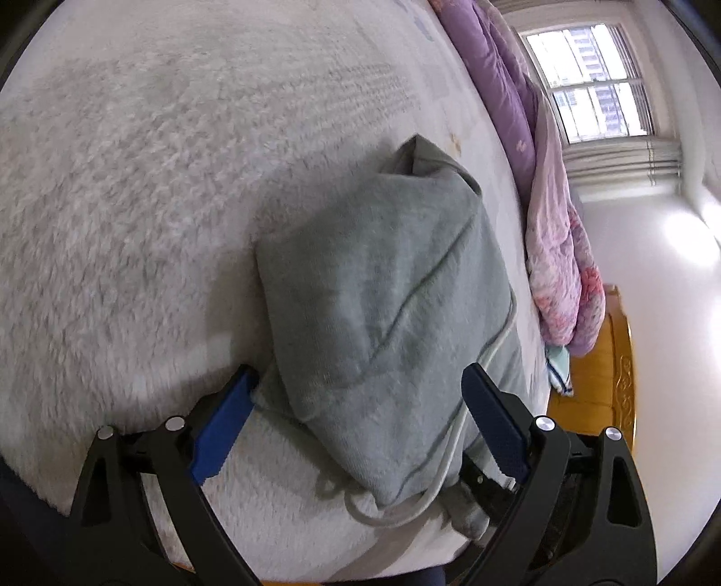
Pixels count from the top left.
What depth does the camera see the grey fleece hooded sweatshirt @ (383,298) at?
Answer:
10.6cm
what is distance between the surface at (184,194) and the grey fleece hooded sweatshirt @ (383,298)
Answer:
8.6cm
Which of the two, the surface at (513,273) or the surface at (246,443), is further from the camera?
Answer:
the surface at (513,273)
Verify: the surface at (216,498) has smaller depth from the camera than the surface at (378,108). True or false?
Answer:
true
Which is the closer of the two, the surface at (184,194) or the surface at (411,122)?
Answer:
the surface at (184,194)
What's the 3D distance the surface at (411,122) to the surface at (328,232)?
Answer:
19.1cm
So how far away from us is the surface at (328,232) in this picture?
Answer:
9.9cm
